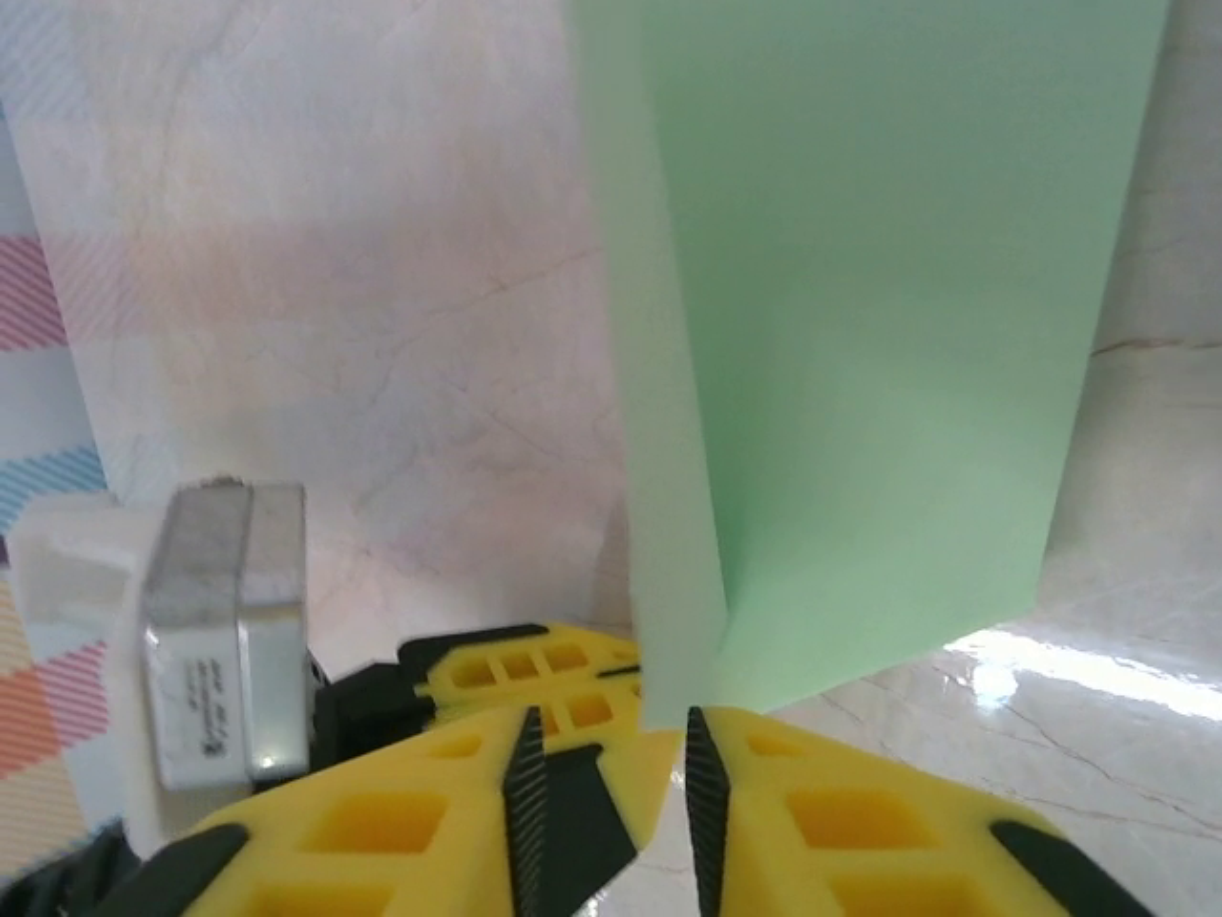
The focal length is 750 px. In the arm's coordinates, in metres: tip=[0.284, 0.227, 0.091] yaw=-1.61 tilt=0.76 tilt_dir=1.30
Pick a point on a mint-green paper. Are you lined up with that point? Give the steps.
Mint-green paper: pixel (860, 195)
Spot straight below the gripper: (872, 557)
Error right in the picture ≈ -0.009 m
Error up in the picture ≈ 0.066 m
Picture right, in the arm's axes = (cos(yaw), sin(yaw)) = (cos(-1.61), sin(-1.61)) = (-0.039, -0.999)
Picture up, in the arm's axes = (-sin(yaw), cos(yaw)) = (0.999, -0.039)
Move = error right * picture right + error up * picture up = -0.009 * (-0.039, -0.999) + 0.066 * (0.999, -0.039) = (0.066, 0.006) m
Goal = tip + move = (0.284, 0.227) + (0.066, 0.006) = (0.350, 0.233) m
Length of the move = sqrt(0.066^2 + 0.006^2) = 0.066 m
Lined up (within 0.02 m)? 0.066 >= 0.02, so no
